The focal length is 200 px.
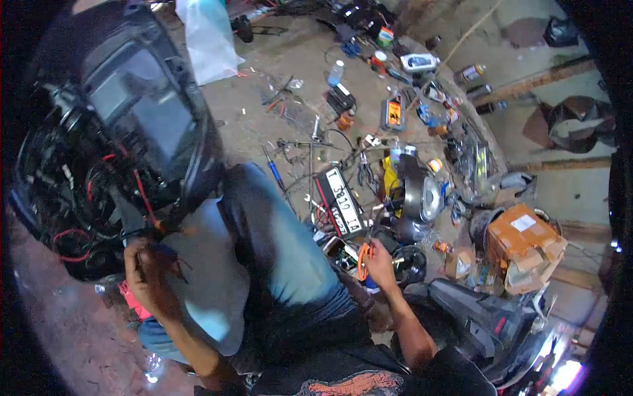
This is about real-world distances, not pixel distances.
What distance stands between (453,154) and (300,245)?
1.042 metres

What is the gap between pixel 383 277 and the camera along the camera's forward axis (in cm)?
43.4

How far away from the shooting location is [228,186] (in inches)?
14.52

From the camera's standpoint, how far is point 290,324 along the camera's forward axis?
1.385 feet

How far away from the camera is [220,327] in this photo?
1.105 ft

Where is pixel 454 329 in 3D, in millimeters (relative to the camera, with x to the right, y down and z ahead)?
(440, 415, 430)

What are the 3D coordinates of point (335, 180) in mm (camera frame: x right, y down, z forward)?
(76, -75, 830)

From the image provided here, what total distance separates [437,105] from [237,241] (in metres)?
1.191

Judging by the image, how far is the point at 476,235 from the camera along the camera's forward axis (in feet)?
2.921

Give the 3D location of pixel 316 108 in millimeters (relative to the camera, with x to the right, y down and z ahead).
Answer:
(-2, -428, 891)

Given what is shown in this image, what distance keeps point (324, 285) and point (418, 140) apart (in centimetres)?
91.1

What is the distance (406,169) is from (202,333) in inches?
32.92

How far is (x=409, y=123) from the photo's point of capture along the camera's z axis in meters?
0.945

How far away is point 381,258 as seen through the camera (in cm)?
47.7

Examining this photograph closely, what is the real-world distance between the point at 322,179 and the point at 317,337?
620 mm

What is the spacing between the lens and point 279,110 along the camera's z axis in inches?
34.59

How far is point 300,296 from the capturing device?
0.416 metres
